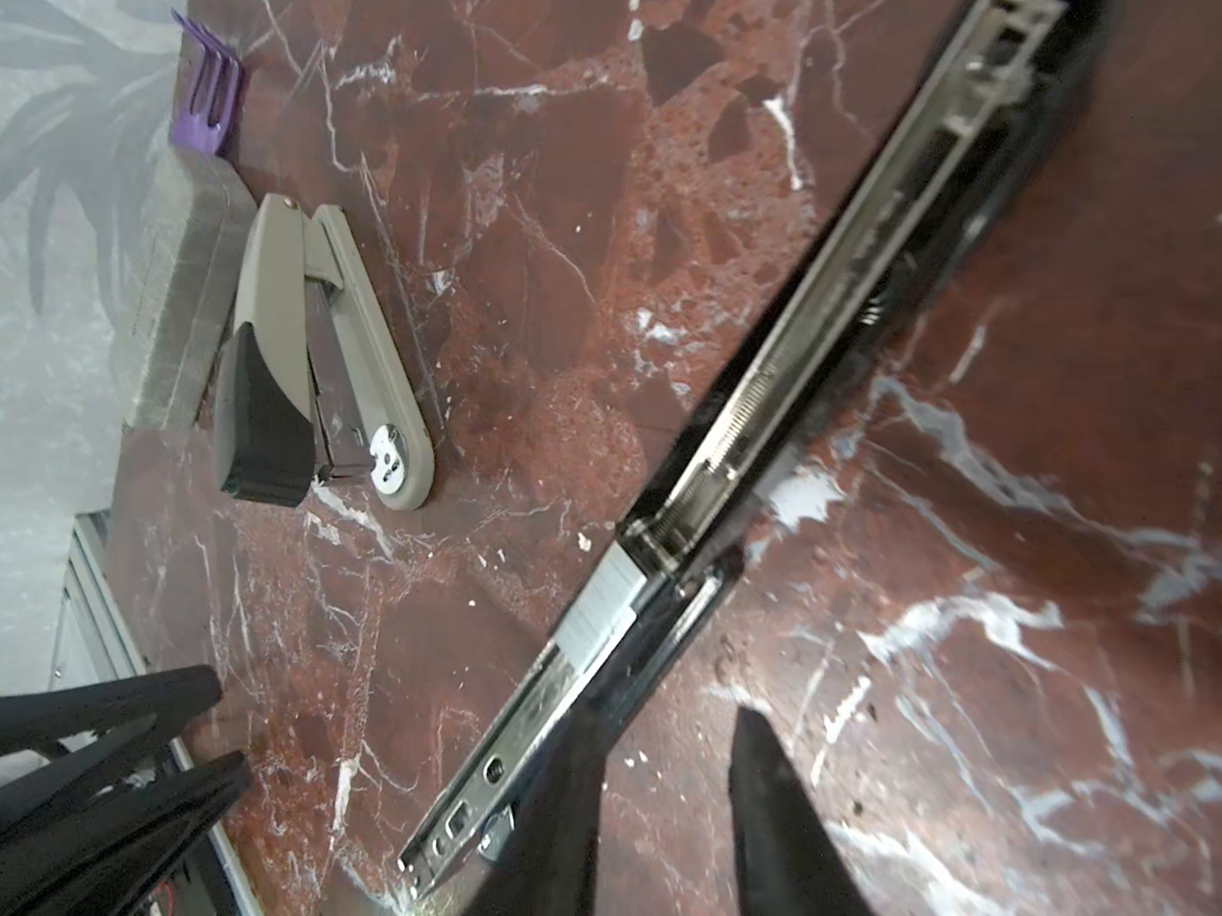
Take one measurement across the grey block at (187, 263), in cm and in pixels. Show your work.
Actual span ≈ 16.5 cm
Endpoints: (149, 426), (212, 156)
Span in pixels = sqrt((212 - 149)^2 + (426 - 156)^2) = 277 px
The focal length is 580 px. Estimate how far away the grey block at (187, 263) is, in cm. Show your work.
Distance from the camera = focal length * actual span / span in pixels = 580 * 16.5 / 277 = 34.5 cm
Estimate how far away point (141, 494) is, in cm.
45.3
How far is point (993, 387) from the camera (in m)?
0.13
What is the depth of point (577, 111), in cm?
20.5
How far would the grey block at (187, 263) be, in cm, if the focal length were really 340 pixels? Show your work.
Distance from the camera = focal length * actual span / span in pixels = 340 * 16.5 / 277 = 20.3 cm
